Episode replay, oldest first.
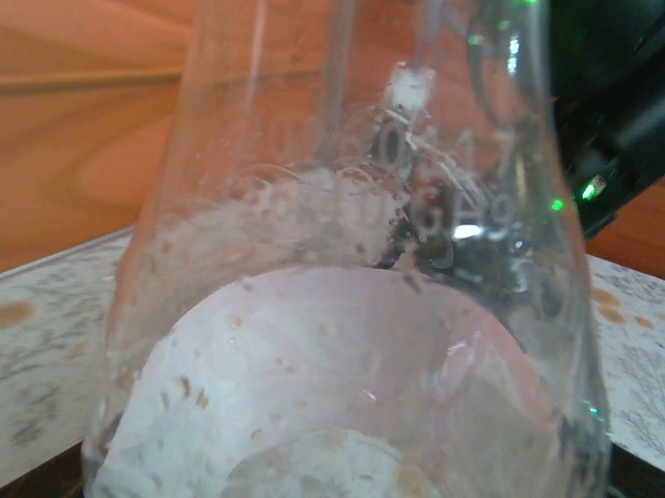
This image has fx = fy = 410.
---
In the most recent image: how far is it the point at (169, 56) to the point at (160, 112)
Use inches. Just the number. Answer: 3.0
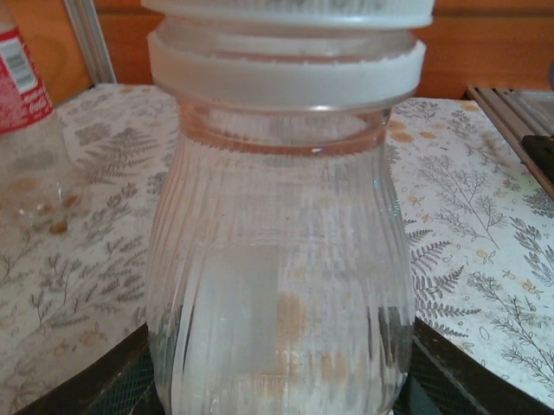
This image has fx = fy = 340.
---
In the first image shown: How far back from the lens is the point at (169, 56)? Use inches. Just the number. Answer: 21.7
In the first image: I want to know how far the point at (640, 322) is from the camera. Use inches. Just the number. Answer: 19.5
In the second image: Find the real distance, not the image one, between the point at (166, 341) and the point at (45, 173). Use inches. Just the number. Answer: 11.7
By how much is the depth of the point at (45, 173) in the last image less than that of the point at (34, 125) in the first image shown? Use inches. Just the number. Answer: 6.0
